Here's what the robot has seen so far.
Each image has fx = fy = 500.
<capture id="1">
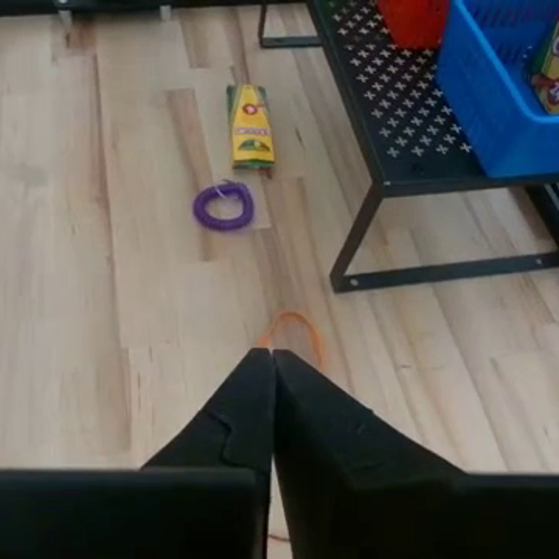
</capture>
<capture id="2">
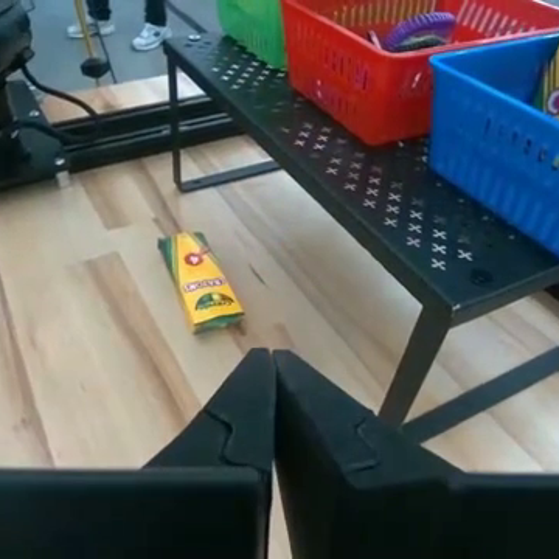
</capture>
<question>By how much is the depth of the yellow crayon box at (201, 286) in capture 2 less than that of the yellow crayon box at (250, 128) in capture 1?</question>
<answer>3.6 inches</answer>
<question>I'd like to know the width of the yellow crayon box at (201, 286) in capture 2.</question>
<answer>1.4 inches</answer>
